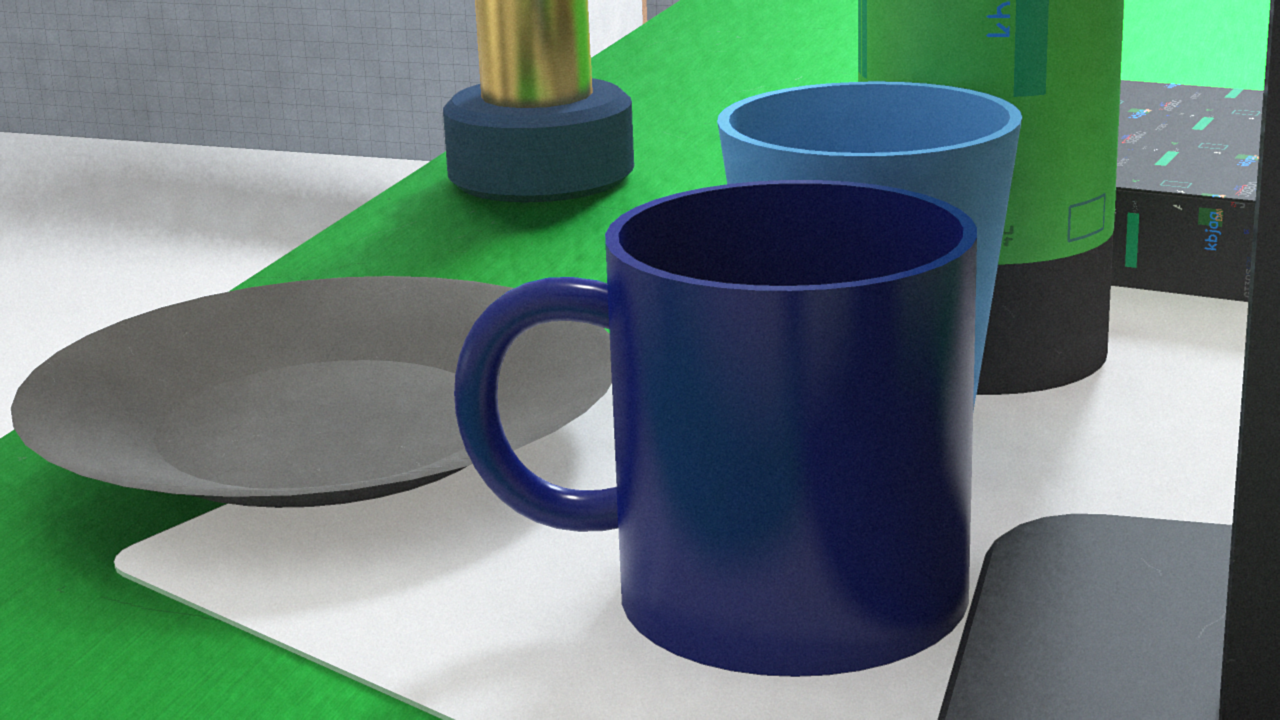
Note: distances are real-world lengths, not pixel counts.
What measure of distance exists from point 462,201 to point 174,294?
224.5 centimetres

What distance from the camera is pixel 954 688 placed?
421 mm

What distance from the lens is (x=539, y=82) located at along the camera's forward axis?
802 mm

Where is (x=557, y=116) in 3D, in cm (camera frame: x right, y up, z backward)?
(-3.2, 9.5, -79.5)

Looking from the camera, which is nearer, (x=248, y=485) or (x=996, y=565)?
(x=996, y=565)

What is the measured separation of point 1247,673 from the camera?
35.3 cm

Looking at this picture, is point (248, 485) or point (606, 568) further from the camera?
point (248, 485)

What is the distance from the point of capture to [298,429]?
22.86 inches

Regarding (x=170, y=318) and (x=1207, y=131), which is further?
(x=1207, y=131)

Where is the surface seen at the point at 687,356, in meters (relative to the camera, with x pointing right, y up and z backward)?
(0.010, 0.001, -0.429)

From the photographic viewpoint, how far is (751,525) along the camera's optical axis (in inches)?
17.18

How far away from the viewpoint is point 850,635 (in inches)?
17.53

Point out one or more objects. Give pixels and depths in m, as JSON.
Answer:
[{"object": "plate", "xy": [297, 391], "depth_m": 0.609}]

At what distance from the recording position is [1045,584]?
46.2 centimetres

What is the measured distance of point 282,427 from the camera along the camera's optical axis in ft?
1.91

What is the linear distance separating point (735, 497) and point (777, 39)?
0.67 meters

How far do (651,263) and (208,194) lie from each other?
3086 mm

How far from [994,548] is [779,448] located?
0.259 ft
